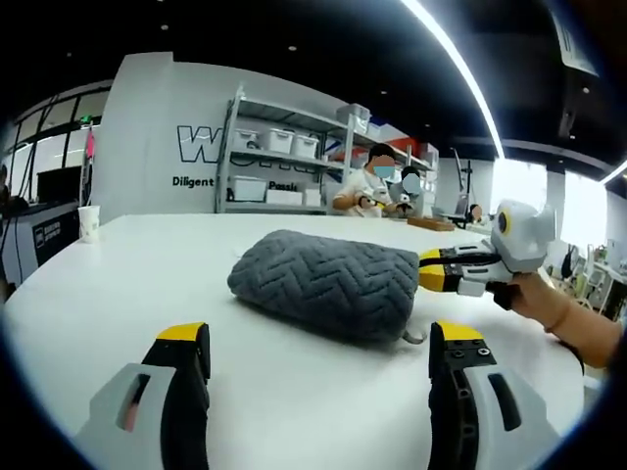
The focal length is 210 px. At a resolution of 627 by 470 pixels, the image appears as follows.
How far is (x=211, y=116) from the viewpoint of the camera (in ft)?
6.694

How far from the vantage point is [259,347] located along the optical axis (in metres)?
0.156

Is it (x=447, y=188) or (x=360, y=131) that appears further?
(x=447, y=188)

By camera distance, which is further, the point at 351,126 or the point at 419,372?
the point at 351,126

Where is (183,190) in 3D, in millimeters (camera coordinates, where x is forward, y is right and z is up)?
(2079, -1605, 520)

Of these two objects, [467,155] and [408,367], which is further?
[467,155]

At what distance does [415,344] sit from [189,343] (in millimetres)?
195

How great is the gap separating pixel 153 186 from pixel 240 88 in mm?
1478

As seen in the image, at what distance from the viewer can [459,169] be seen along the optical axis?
5.262 feet

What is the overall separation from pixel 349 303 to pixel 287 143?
2180 millimetres

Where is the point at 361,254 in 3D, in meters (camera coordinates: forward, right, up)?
(0.195, 0.043, -0.019)

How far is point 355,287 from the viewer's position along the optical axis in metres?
0.169

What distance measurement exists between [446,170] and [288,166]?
5.001m

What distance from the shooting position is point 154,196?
1.854 meters

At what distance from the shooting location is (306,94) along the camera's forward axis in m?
2.696

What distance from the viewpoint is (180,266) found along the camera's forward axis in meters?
0.285

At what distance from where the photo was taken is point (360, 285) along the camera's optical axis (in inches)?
6.65

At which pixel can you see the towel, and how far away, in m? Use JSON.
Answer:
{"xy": [329, 285], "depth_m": 0.177}
